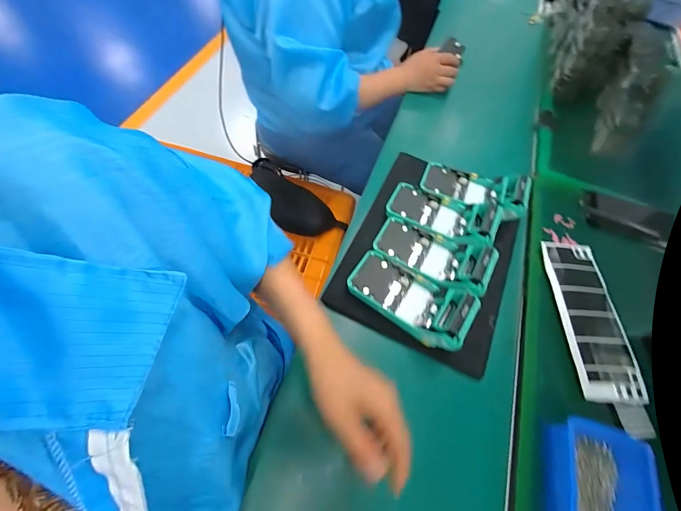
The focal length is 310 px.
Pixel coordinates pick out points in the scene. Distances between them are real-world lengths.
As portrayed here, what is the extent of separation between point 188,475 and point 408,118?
0.713 meters

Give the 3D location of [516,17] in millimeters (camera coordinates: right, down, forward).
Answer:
(559, -754, 990)

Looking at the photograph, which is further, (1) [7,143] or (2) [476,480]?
(2) [476,480]

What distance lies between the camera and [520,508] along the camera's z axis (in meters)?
0.372

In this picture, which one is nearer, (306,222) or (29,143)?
(29,143)

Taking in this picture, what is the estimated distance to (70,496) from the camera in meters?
0.153

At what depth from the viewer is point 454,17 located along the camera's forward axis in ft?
3.439

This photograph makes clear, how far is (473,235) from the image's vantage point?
0.477m

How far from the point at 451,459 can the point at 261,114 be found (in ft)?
2.951

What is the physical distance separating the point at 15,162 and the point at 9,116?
0.027 meters

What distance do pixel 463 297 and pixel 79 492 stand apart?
1.281 feet

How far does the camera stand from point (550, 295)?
0.491m

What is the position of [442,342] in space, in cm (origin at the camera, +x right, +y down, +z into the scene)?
(13.1, 11.2, 40.0)

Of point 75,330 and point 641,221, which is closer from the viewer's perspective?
point 75,330

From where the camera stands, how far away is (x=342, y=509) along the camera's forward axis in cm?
52.9

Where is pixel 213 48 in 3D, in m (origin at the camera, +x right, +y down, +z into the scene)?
(-0.762, -1.244, 1.875)

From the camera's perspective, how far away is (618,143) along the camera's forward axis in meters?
1.093

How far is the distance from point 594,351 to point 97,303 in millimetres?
572

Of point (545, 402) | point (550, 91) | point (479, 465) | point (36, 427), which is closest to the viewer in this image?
point (36, 427)

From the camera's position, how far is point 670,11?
1.089 m

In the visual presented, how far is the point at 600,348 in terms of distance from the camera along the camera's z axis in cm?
44.7

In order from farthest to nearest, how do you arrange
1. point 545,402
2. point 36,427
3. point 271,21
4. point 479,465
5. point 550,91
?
point 550,91
point 479,465
point 271,21
point 545,402
point 36,427

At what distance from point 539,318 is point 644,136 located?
1.058 m
